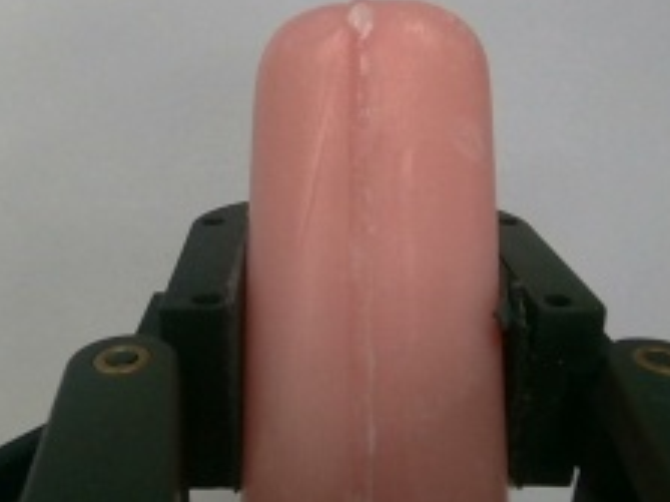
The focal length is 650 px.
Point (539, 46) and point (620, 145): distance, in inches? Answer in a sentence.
A string stretched from point (539, 46) to point (620, 145) would measure 1.6 in.
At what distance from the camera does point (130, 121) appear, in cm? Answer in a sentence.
Looking through the camera, point (130, 121) is about 18.6 cm away.
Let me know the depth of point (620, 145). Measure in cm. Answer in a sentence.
Point (620, 145) has a depth from the camera of 19.9 cm.
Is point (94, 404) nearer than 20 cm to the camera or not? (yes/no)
Yes
